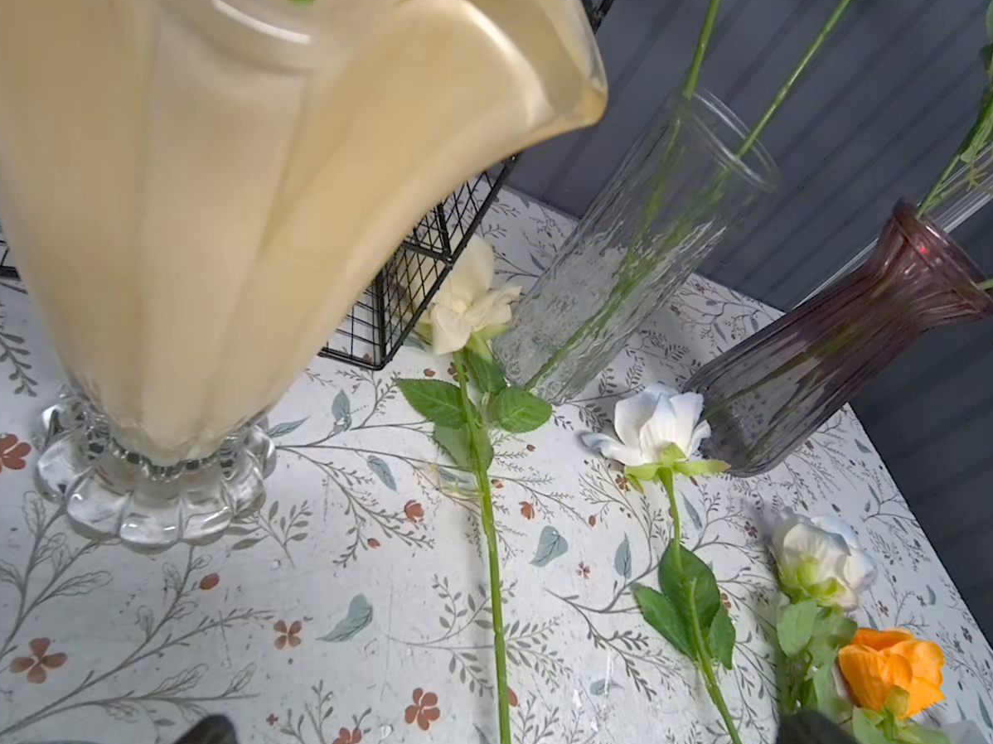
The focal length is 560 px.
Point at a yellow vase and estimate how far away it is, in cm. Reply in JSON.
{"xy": [220, 140], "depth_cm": 9.5}
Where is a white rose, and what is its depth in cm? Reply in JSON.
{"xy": [823, 564], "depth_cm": 41.1}
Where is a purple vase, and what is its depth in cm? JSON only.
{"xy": [796, 371], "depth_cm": 43.8}
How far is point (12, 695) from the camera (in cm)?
18.5
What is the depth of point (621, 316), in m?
0.355
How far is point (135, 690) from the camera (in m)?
0.203
